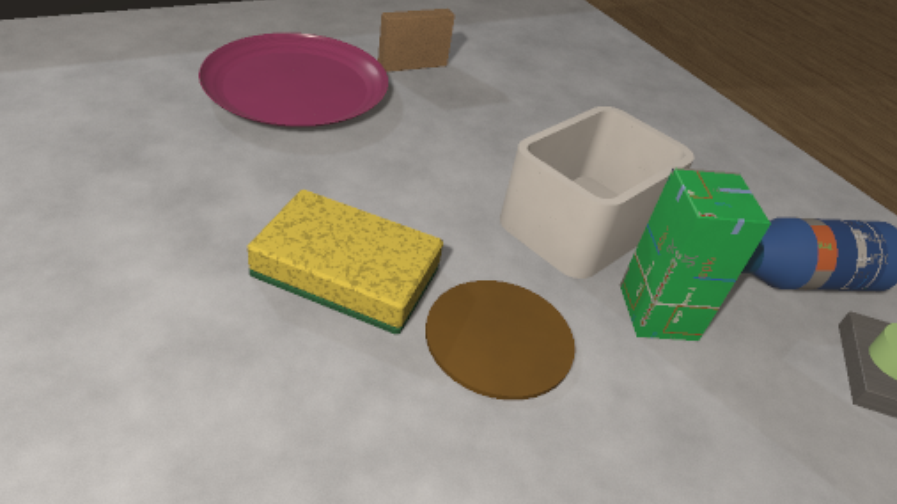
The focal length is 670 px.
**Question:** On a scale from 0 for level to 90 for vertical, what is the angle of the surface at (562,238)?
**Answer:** 90°

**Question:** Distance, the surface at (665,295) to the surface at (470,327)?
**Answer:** 120 mm

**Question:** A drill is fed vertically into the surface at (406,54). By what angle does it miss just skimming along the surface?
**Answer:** 0°

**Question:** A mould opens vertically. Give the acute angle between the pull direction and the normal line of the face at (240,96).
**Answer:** 1°

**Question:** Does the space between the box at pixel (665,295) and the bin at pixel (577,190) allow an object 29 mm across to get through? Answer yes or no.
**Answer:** No

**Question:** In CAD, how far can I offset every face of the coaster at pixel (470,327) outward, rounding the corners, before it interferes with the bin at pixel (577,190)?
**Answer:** 35 mm

